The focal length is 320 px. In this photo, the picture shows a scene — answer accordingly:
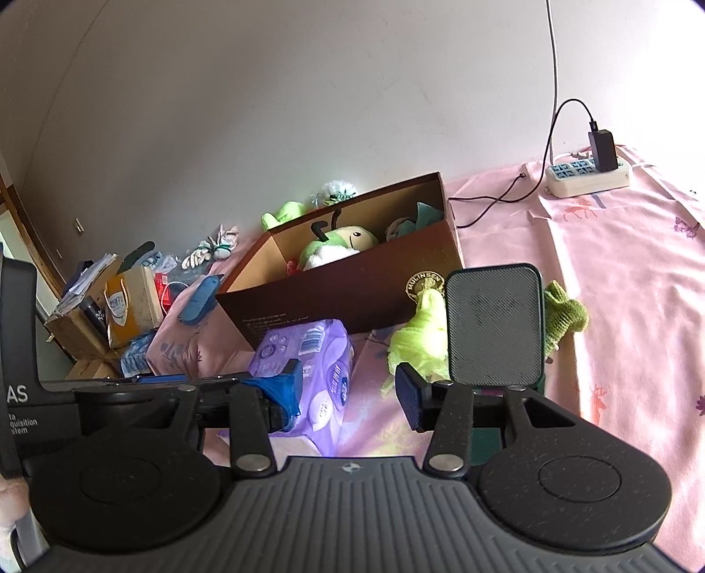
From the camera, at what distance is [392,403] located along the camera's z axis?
0.287 m

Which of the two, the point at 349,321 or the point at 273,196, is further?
the point at 273,196

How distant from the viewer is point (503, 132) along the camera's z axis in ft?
1.984

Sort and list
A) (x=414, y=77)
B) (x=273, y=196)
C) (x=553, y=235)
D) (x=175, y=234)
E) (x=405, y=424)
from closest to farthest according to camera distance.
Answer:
(x=405, y=424)
(x=553, y=235)
(x=414, y=77)
(x=273, y=196)
(x=175, y=234)

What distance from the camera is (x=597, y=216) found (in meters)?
0.369

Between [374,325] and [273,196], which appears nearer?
[374,325]

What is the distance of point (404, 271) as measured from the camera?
1.086 feet

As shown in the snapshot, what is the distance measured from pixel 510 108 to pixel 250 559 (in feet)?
2.511

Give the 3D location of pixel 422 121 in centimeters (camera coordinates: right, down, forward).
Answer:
(15.7, -36.1, 64.7)

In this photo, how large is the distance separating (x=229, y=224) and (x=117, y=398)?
93.8 centimetres

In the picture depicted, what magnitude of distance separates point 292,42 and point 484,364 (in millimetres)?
769

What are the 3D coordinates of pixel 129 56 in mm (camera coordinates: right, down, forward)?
(-723, -746, 682)

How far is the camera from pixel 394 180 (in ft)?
2.460

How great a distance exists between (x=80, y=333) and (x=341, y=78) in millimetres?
1174

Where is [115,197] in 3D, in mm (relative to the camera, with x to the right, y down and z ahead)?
(-965, -363, 1056)

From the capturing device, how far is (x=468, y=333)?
0.207 m

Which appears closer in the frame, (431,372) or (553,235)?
(431,372)

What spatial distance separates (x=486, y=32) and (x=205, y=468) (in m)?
0.767

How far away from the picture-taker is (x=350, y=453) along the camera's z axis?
0.847 ft

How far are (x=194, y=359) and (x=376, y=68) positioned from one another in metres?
0.713

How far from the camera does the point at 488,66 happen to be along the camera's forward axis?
528 mm

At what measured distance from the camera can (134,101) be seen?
0.780 metres

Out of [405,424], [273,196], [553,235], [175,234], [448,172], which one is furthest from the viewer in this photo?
[175,234]
